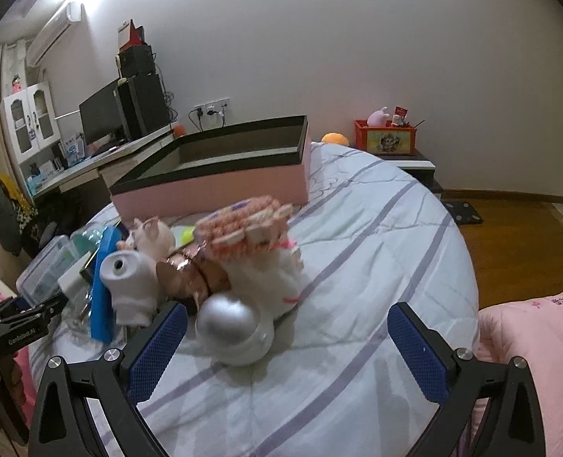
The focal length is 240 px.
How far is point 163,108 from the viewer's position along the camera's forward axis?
1.208m

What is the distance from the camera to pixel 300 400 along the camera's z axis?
95mm

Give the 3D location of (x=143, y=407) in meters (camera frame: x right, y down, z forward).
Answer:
(-0.081, 0.103, 0.093)

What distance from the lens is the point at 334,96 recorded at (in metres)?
1.185

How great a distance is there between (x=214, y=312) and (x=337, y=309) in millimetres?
73

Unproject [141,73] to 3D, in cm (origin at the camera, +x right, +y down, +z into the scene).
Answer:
(-78.9, -87.6, 96.4)

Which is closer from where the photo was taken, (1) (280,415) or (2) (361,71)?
(1) (280,415)

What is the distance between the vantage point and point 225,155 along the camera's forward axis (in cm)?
43.5

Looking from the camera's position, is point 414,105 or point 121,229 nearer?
point 121,229

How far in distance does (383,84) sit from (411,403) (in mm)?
1455

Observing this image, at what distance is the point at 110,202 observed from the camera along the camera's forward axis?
1850 millimetres

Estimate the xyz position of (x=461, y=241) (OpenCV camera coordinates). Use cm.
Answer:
(15.9, 1.0, 16.8)

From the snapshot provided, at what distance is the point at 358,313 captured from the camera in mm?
133

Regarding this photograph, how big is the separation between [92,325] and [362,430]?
0.188 metres

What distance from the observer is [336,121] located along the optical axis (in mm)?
1271

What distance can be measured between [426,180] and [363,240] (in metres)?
1.101

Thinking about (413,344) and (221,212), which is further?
(221,212)

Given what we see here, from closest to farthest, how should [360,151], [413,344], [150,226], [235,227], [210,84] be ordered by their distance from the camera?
1. [413,344]
2. [235,227]
3. [150,226]
4. [360,151]
5. [210,84]

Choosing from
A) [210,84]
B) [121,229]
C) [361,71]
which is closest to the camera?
[121,229]

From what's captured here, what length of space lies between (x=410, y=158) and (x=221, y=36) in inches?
49.57

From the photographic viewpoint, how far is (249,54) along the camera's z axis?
1.082 metres

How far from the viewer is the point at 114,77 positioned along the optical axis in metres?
1.145

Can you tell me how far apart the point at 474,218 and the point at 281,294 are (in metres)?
1.631
